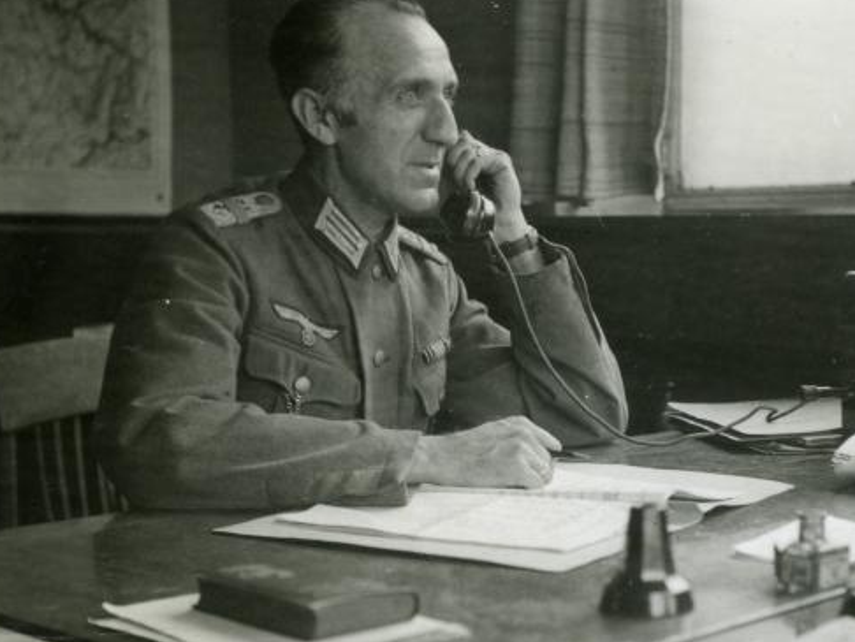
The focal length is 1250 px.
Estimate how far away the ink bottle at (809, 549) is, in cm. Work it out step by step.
Edge pixels: (812, 510), (812, 594)
True span ~ 6.7 cm
Apparent span = 594 - 510 = 84 px
Depth = focal length * true span / apparent span = 1250 * 6.7 / 84 = 99.7 cm
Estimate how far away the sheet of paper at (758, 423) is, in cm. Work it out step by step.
Edge pixels: (668, 415), (841, 410)
True span ~ 25.1 cm
Apparent span = sqrt((841 - 668)**2 + (415 - 410)**2) = 173 px
Depth = focal length * true span / apparent span = 1250 * 25.1 / 173 = 181.4 cm
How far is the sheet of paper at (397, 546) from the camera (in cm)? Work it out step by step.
Edge pixels: (214, 531), (618, 552)
True span ~ 35.8 cm
Apparent span = sqrt((618 - 214)**2 + (552 - 531)**2) = 405 px
Depth = focal length * true span / apparent span = 1250 * 35.8 / 405 = 110.5 cm
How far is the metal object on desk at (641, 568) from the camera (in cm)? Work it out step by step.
Edge pixels: (646, 502), (646, 620)
True span ~ 8.8 cm
Apparent span = 620 - 502 = 118 px
Depth = focal length * true span / apparent span = 1250 * 8.8 / 118 = 93.2 cm
